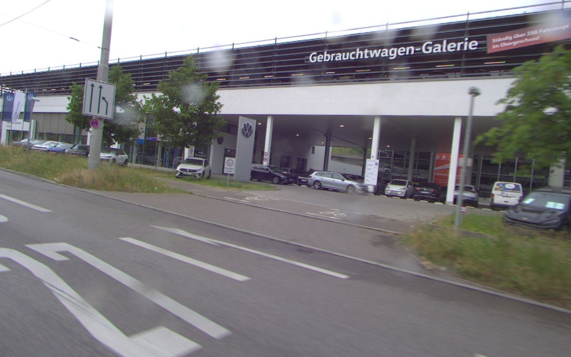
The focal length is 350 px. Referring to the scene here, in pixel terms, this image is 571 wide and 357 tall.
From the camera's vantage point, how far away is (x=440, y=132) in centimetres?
3221

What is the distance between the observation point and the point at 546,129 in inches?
284

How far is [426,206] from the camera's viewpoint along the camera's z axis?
21.7m

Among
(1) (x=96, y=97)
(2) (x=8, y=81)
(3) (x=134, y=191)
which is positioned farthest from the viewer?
(2) (x=8, y=81)

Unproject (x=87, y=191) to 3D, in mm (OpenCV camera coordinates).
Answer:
(-7612, 500, 13584)

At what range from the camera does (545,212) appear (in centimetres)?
1217

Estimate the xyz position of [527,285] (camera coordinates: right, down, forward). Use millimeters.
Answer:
(4470, 1904, 6426)

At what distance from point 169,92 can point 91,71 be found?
1357 inches

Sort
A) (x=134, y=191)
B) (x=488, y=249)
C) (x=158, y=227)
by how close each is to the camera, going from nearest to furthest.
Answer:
(x=488, y=249) → (x=158, y=227) → (x=134, y=191)

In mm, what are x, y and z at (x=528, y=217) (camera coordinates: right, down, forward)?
(8399, 1313, 12003)

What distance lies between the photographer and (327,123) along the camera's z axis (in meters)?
34.5

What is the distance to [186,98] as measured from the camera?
25.9 metres

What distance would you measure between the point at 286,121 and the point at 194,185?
19040 mm

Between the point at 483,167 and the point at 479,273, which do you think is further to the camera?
the point at 483,167

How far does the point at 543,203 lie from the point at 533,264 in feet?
29.2

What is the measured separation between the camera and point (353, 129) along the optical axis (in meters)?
36.3

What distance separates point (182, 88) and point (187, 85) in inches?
53.9

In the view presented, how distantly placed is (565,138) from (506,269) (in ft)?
9.95

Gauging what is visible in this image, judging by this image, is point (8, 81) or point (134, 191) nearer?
point (134, 191)

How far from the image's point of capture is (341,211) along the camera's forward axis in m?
14.6

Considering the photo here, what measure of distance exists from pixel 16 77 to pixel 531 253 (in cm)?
7976

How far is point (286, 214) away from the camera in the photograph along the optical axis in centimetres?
1247

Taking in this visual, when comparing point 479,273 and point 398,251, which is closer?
point 479,273
